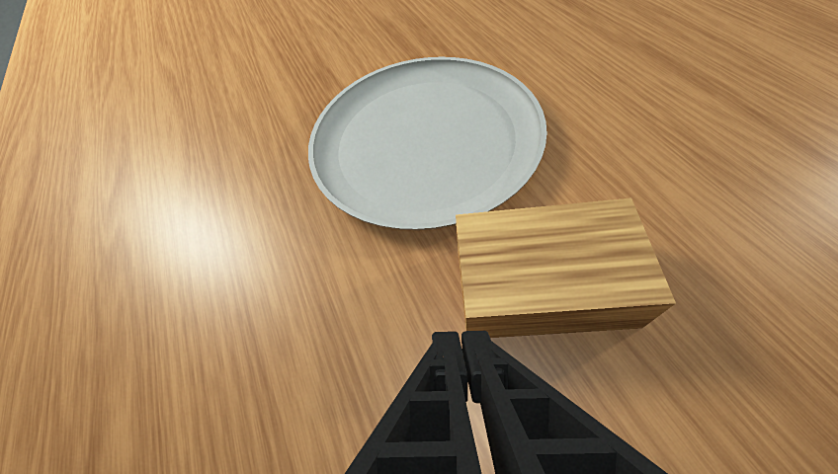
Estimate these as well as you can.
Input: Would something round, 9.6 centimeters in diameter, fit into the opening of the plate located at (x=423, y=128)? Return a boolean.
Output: True
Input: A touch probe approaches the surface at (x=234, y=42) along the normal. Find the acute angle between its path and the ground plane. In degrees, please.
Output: 90
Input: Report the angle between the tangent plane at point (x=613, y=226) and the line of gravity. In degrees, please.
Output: 90
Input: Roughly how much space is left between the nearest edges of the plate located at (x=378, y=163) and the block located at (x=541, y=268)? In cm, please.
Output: 0.8
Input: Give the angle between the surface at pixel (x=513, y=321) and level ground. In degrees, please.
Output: 90
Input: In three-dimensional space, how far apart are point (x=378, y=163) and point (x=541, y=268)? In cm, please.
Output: 12.5
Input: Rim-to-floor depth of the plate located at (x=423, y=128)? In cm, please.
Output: 0.9
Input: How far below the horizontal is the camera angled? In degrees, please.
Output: 58
